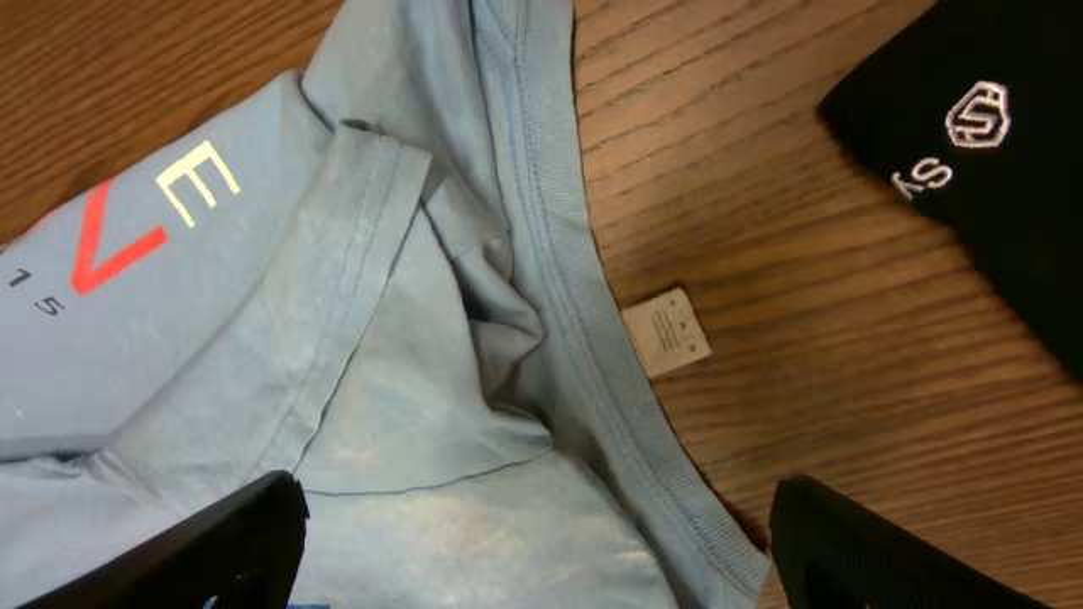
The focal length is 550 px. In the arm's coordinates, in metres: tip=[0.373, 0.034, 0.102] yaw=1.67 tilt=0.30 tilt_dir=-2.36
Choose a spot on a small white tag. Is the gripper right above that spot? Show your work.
Small white tag: at (670, 344)
Spot straight below the gripper: (597, 340)
Gap right in the picture ~ 0.026 m
Gap up in the picture ~ 0.000 m
Picture right, in the arm's axes = (cos(yaw), sin(yaw)) = (cos(1.67), sin(1.67)) = (-0.099, 0.995)
Picture up, in the arm's axes = (-sin(yaw), cos(yaw)) = (-0.995, -0.099)
Move = gap right * picture right + gap up * picture up = 0.026 * (-0.099, 0.995) + 0.000 * (-0.995, -0.099) = (-0.003, 0.026) m
Target = tip + move = (0.373, 0.034) + (-0.003, 0.026) = (0.370, 0.060) m
Distance to move = sqrt((-0.003)**2 + 0.026**2) = 0.026 m
Lined up (within 0.02 m)? 0.026 >= 0.02, so no
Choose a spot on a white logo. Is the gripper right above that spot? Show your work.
White logo: at (978, 120)
Spot straight below the gripper: (597, 340)
Gap right in the picture ~ 0.105 m
Gap up in the picture ~ 0.073 m
Picture right, in the arm's axes = (cos(yaw), sin(yaw)) = (cos(1.67), sin(1.67)) = (-0.099, 0.995)
Picture up, in the arm's axes = (-sin(yaw), cos(yaw)) = (-0.995, -0.099)
Move = gap right * picture right + gap up * picture up = 0.105 * (-0.099, 0.995) + 0.073 * (-0.995, -0.099) = (-0.083, 0.097) m
Target = tip + move = (0.373, 0.034) + (-0.083, 0.097) = (0.290, 0.131) m
Distance to move = sqrt((-0.083)**2 + 0.097**2) = 0.128 m
Lined up (within 0.02 m)? 0.128 >= 0.02, so no
